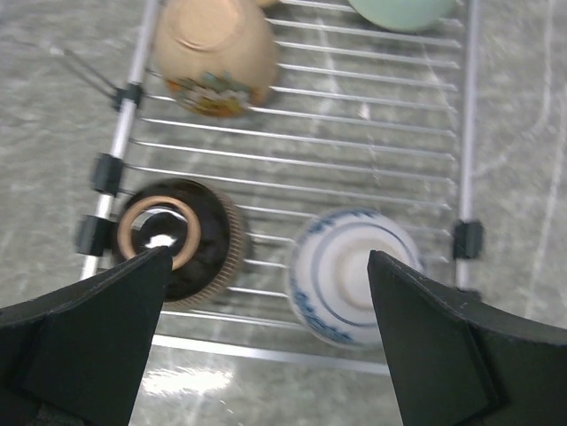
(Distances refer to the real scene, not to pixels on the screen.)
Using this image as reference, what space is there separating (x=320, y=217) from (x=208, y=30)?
0.17 metres

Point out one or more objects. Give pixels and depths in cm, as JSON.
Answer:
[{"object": "dark brown bowl", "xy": [182, 238], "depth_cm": 24.1}, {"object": "white-blue bowl", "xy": [355, 270], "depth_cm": 24.2}]

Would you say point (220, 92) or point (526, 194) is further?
point (526, 194)

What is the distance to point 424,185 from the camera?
0.36 metres

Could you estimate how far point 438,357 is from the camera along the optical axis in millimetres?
82

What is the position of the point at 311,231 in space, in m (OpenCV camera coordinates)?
(0.023, 0.013, 0.277)

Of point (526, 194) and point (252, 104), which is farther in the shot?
point (526, 194)

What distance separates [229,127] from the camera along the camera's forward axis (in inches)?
14.43

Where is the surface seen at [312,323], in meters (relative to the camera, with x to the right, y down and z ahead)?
(0.023, 0.083, 0.266)

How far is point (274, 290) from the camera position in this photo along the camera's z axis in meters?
0.34

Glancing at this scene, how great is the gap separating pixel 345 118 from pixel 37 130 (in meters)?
0.33

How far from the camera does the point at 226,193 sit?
0.35 meters

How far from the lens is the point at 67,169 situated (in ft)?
1.17

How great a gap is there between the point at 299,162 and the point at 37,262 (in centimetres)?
28.0

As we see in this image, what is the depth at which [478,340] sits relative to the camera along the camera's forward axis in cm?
6.5

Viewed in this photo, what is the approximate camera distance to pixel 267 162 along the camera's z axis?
1.182ft

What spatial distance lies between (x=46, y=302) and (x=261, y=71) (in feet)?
0.85

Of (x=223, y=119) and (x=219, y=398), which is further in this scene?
(x=223, y=119)
